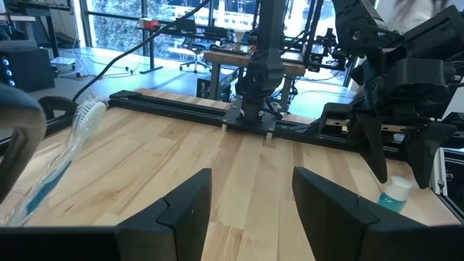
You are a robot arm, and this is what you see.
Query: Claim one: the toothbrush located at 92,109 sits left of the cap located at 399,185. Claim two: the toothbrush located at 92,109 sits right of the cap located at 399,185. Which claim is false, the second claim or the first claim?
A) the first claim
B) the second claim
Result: B
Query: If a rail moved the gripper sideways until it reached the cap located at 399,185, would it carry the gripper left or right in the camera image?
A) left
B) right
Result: B
